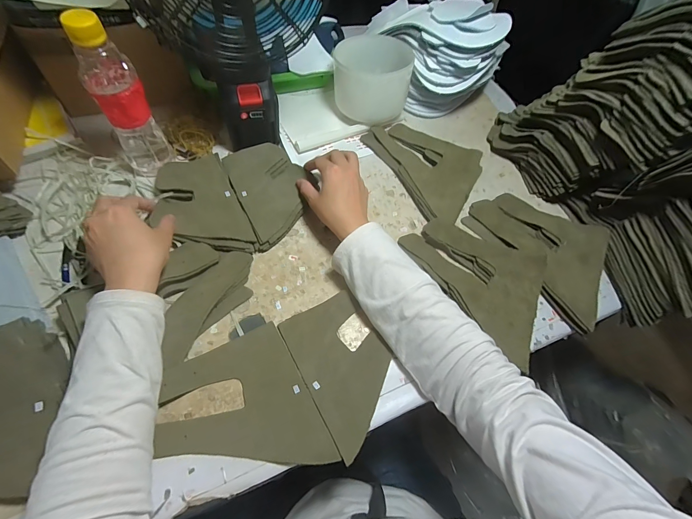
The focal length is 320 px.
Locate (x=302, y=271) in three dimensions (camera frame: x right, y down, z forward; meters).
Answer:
(-0.056, 0.015, 0.416)

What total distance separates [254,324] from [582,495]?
317mm

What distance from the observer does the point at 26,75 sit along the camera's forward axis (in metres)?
0.444

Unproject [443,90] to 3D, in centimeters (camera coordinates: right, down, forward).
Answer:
(15.9, -27.5, 52.8)

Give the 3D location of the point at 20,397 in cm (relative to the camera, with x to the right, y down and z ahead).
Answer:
(-29.7, 12.6, 29.5)

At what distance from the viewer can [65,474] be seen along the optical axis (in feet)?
0.769

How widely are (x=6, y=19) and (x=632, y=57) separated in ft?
2.359

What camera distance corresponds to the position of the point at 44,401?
0.300m

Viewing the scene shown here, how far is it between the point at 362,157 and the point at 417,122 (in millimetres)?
146

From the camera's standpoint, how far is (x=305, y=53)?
0.570 m

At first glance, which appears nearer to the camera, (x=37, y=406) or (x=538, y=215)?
(x=37, y=406)

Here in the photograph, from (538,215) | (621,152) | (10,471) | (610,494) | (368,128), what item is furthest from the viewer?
(368,128)

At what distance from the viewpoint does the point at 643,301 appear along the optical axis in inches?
16.12

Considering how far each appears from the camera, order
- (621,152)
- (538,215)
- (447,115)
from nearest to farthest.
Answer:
(621,152), (538,215), (447,115)

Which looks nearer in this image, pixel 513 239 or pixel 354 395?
pixel 354 395

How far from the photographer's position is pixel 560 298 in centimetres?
41.5

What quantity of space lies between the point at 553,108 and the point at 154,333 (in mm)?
578

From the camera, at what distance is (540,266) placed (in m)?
0.423

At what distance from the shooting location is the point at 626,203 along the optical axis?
42.5 centimetres

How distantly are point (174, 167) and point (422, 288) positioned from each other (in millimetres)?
374

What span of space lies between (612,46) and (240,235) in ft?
1.626

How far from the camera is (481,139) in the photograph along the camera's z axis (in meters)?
0.578

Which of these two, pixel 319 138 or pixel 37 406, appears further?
pixel 319 138
